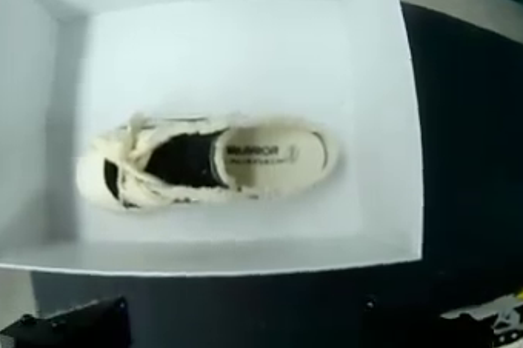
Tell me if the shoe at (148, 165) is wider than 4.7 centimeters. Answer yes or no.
yes
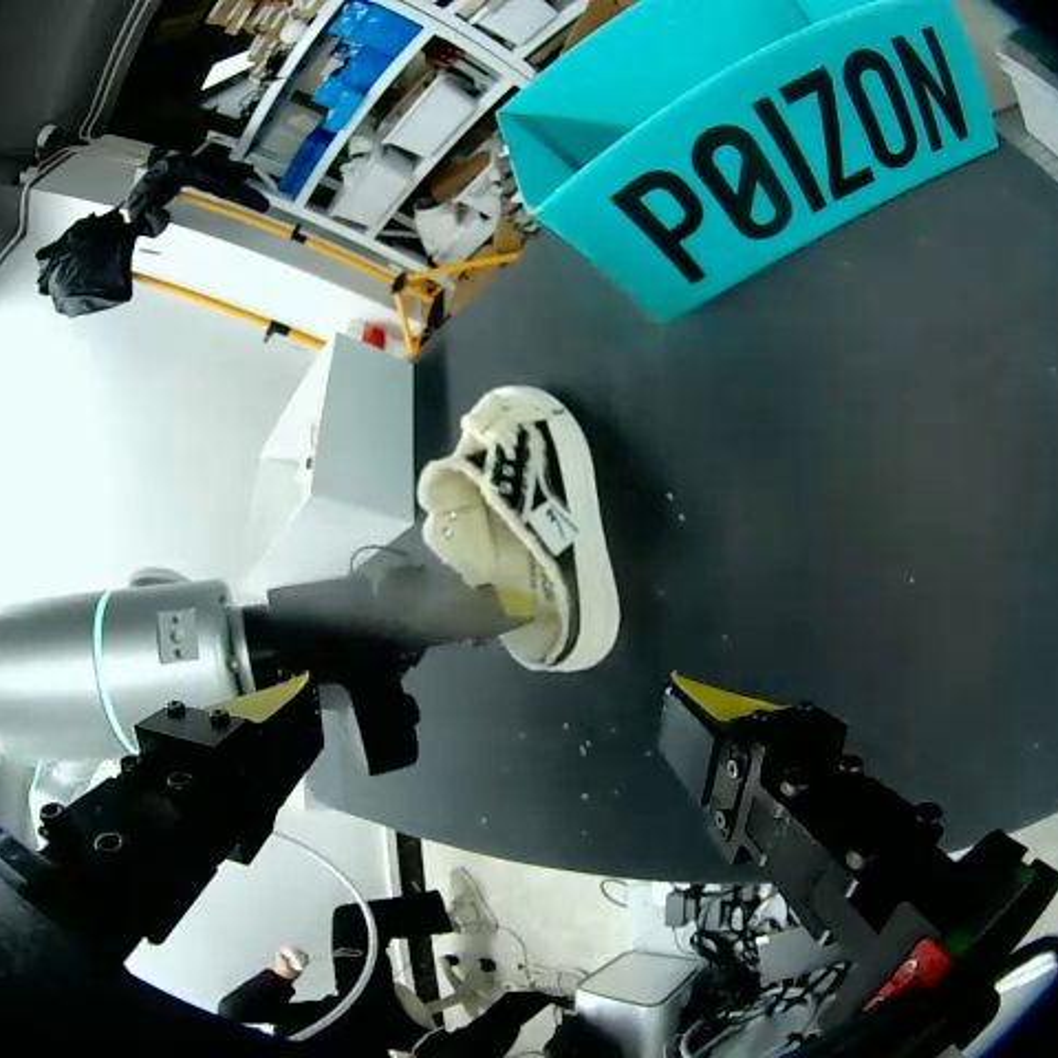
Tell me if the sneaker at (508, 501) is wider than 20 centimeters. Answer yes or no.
no
